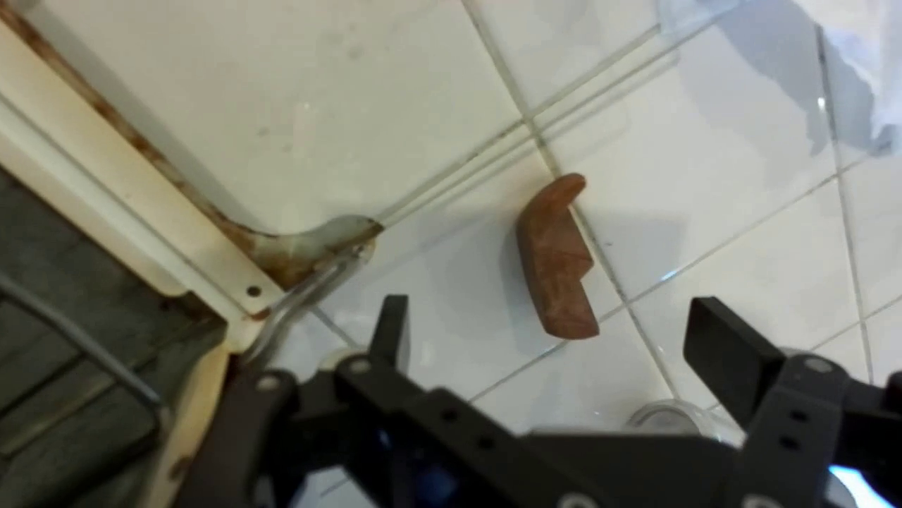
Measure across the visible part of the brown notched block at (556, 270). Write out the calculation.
Physical span ≈ 6.5 cm
Edges: (548, 184), (563, 338)
Span in pixels = √((563 − 548)² + (338 − 184)²) = 155 px
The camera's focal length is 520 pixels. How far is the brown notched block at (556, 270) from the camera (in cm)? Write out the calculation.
Depth = focal length × physical span ÷ span in pixels = 520 × 6.5 ÷ 155 = 21.8 cm
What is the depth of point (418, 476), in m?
0.100
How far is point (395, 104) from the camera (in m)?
0.177
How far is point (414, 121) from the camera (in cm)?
18.2
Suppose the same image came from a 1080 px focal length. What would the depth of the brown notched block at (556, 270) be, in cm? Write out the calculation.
Depth = focal length × physical span ÷ span in pixels = 1080 × 6.5 ÷ 155 = 45.3 cm
